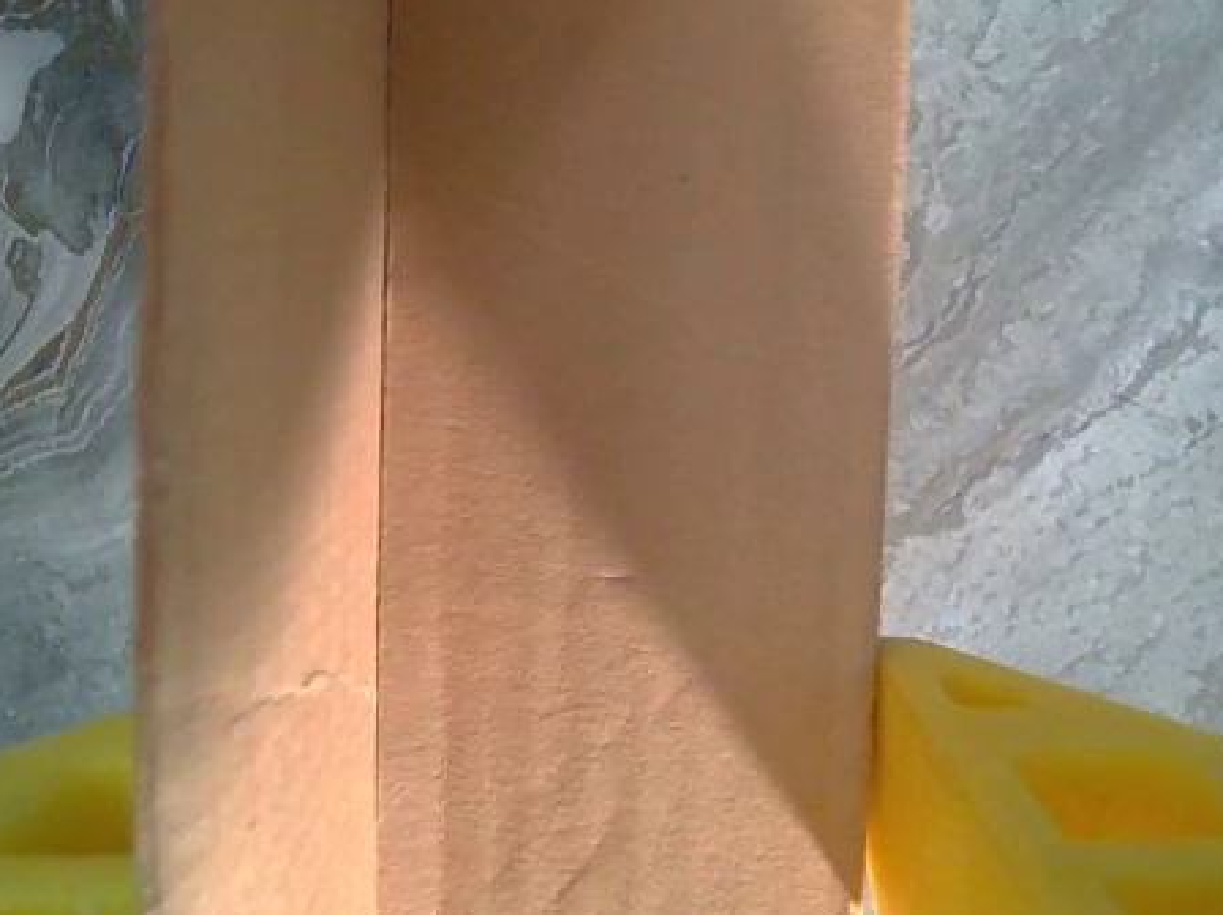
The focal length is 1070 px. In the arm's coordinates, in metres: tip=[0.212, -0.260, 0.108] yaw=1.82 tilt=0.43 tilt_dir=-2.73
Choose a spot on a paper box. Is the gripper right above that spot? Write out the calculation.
Paper box: pixel (524, 102)
Spot straight below the gripper: (611, 703)
Error right in the picture ≈ -0.006 m
Error up in the picture ≈ 0.051 m
Picture right, in the arm's axes = (cos(yaw), sin(yaw)) = (cos(1.82), sin(1.82)) = (-0.247, 0.969)
Picture up, in the arm's axes = (-sin(yaw), cos(yaw)) = (-0.969, -0.247)
Move = error right · picture right + error up · picture up = -0.006 · (-0.247, 0.969) + 0.051 · (-0.969, -0.247) = (-0.048, -0.018) m
Goal = tip + move = (0.212, -0.260) + (-0.048, -0.018) = (0.164, -0.278) m
Distance to move = √((-0.048)² + (-0.018)²) = 0.051 m
Lined up (within 0.02 m)? 0.051 ≥ 0.02, so no
